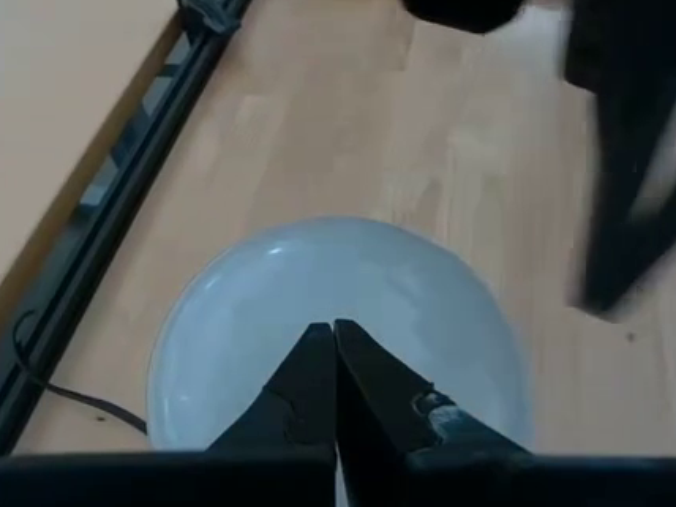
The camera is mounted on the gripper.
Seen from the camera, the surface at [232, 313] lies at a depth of 13.2 centimeters.
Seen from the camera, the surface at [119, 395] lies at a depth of 29.9 centimeters.
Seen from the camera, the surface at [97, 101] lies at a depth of 45.0 centimeters.
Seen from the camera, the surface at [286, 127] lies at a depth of 41.5 centimeters.
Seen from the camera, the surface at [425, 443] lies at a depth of 6.1 centimeters.
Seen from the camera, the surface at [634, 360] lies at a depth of 29.6 centimeters.
